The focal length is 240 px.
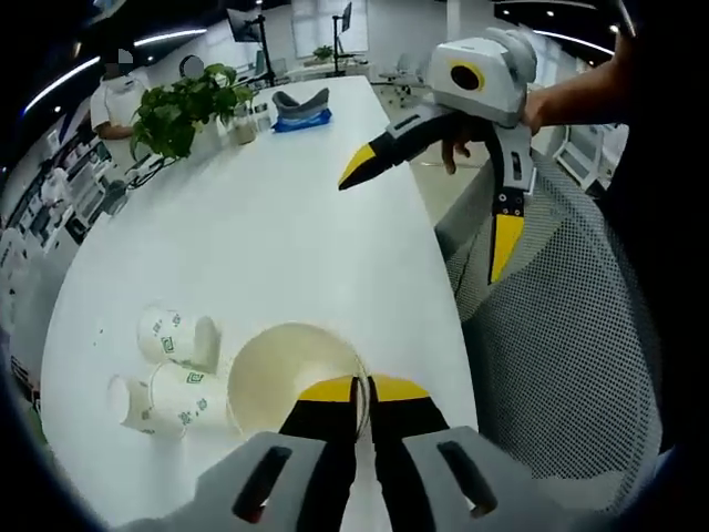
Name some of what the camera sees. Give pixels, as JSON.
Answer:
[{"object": "paper cup", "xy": [285, 372]}, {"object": "mesh chair", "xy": [565, 366]}]

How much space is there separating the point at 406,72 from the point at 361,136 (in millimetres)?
4332

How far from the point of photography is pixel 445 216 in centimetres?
31.0

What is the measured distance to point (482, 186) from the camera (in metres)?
0.25

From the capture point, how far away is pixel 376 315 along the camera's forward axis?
248mm

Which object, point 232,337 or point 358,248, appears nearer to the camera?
point 232,337

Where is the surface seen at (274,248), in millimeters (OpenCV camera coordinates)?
(-120, -23, 311)

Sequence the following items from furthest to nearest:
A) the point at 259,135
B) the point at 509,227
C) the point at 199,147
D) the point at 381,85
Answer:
1. the point at 381,85
2. the point at 259,135
3. the point at 199,147
4. the point at 509,227

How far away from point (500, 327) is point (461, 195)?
0.17 m

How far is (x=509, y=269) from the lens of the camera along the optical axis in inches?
9.15

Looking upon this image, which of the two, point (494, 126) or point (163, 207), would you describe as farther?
point (163, 207)

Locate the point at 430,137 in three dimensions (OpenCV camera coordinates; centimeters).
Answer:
(6.6, -12.1, 19.2)

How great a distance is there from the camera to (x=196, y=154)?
51.9 centimetres

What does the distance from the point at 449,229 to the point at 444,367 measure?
0.18 metres

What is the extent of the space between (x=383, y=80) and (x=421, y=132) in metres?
5.23

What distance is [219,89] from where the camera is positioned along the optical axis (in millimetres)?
412

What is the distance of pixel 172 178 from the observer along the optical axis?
0.51 meters

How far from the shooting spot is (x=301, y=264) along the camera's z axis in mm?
293
